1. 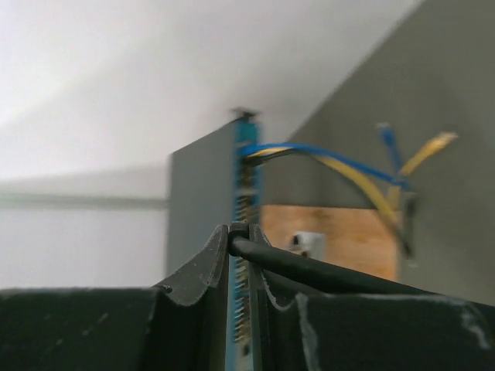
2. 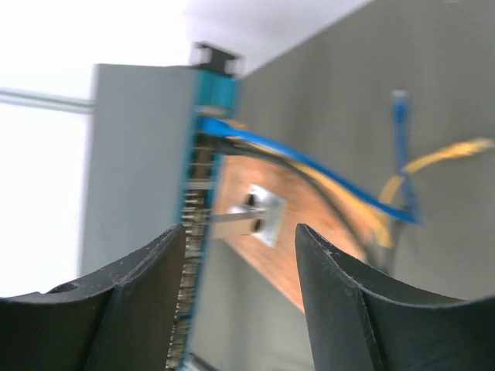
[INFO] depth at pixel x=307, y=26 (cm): 51.0
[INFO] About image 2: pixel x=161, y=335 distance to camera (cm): 10.5
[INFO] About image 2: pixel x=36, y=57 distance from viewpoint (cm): 56.3
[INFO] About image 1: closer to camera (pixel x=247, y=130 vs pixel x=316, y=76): pixel x=247, y=130
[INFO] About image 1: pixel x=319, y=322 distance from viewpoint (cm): 3.2
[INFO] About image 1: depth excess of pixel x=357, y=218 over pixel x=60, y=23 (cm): 14.4
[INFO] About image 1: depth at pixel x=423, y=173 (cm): 48.3
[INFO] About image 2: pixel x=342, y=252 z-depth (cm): 10.6
